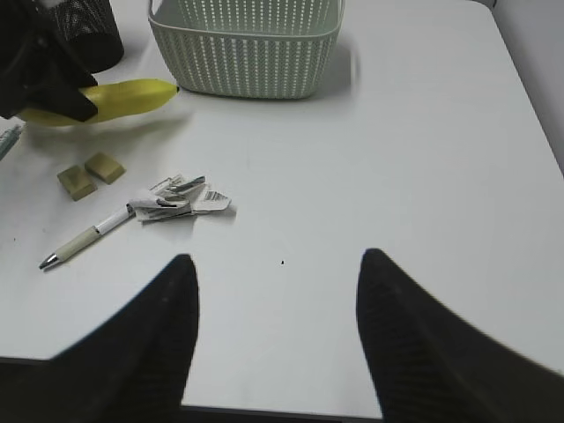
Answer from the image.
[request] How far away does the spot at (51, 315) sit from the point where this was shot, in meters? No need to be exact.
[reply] 0.35 m
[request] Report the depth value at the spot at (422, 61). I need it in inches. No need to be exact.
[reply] 22 in
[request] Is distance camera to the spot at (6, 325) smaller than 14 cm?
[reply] no
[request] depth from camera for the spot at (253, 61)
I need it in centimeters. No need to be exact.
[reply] 46 cm
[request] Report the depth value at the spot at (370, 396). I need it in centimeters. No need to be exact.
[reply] 31 cm
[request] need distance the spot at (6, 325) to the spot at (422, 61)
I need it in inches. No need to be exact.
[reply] 21 in
